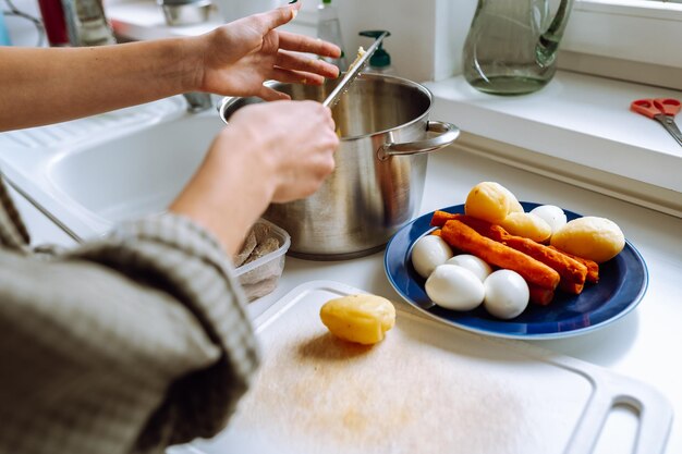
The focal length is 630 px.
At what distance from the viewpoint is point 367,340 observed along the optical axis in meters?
0.59

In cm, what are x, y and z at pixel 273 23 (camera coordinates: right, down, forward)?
(-8, -24, 73)

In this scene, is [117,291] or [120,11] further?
[120,11]

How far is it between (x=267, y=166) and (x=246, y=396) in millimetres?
223

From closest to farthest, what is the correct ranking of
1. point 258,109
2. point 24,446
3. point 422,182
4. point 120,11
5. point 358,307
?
1. point 24,446
2. point 258,109
3. point 358,307
4. point 422,182
5. point 120,11

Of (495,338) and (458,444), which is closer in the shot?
(458,444)

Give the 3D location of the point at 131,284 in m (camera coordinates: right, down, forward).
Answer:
(-0.10, 0.03, 0.31)

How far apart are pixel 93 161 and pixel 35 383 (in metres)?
0.89

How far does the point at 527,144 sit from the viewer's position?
893 mm

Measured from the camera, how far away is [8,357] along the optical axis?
0.27 meters

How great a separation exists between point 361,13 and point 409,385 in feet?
2.55

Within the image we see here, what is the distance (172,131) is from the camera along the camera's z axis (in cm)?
119

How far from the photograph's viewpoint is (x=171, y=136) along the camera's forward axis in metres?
1.19

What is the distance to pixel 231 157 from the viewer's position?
41 cm

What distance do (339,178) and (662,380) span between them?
0.36 meters

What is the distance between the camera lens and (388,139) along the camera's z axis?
2.17ft

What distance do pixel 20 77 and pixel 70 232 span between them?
0.21m

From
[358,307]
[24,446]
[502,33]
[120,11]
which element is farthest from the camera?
[120,11]

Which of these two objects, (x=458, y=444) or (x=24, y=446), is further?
(x=458, y=444)

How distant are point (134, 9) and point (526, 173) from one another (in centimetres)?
123

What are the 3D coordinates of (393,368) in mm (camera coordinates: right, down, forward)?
(48, 129, 570)

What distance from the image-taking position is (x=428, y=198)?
865mm

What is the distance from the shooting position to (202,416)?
1.18 ft
